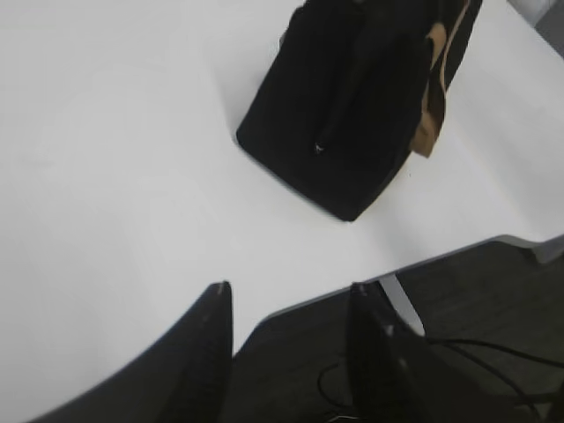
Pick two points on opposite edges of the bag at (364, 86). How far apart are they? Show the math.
True size ~ 15.3 cm
Edge pixels: (281, 47), (440, 123)
Size in pixels = sqrt((440 - 281)**2 + (123 - 47)**2) = 176 px
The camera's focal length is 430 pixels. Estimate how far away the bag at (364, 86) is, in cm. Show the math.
Depth = focal length * true size / size in pixels = 430 * 15.3 / 176 = 37.4 cm
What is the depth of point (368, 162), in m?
0.354
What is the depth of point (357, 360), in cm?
10.4
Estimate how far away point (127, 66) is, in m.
0.425
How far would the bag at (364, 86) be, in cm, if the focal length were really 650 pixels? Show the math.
Depth = focal length * true size / size in pixels = 650 * 15.3 / 176 = 56.5 cm
